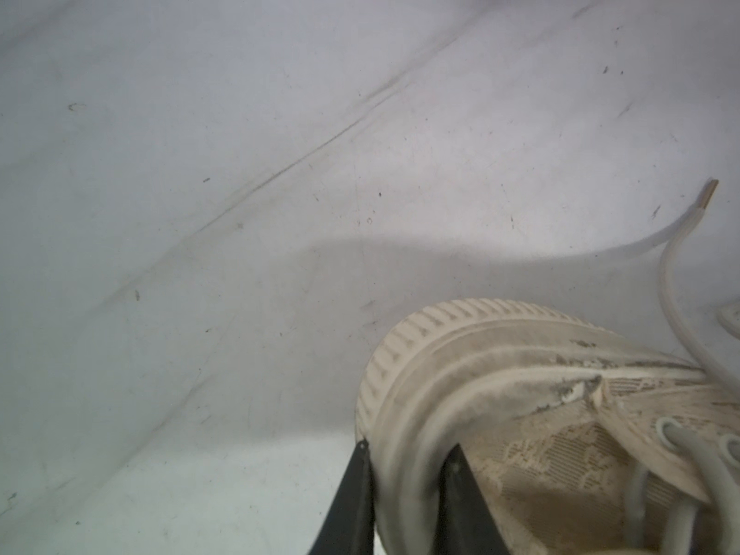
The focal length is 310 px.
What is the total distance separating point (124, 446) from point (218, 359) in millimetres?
44

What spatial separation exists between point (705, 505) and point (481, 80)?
16.5 cm

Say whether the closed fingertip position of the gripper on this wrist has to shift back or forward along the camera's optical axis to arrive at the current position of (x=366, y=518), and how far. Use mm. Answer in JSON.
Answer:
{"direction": "back", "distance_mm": 22}

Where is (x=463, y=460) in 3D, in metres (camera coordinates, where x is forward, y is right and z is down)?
(0.074, 0.023, 0.042)

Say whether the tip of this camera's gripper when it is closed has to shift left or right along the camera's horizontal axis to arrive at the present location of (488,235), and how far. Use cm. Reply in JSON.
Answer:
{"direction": "right", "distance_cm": 4.4}

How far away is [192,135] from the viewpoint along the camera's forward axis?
13.4cm

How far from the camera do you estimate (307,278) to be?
0.132 metres

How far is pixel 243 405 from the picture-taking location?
0.129m

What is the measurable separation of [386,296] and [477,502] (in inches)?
3.04

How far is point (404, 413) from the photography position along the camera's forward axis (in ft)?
0.235

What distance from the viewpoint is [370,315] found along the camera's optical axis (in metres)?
0.131

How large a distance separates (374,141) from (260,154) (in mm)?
48

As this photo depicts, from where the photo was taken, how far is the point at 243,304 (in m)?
0.131

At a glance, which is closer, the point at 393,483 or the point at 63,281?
the point at 393,483

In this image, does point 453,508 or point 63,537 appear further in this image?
point 63,537

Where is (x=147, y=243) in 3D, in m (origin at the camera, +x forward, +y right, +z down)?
(0.131, -0.086, -0.013)

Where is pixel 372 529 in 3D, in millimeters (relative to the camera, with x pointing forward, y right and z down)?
(77, 1, 58)

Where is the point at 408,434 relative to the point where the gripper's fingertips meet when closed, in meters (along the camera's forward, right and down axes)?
(-0.025, 0.000, -0.017)

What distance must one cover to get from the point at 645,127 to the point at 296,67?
16.5 cm

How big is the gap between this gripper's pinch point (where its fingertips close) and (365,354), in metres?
0.043

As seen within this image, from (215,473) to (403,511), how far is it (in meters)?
0.092

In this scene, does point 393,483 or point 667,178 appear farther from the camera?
point 667,178

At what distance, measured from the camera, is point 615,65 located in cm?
14.0

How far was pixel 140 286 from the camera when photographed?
0.426ft

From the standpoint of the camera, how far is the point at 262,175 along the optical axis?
0.438 ft
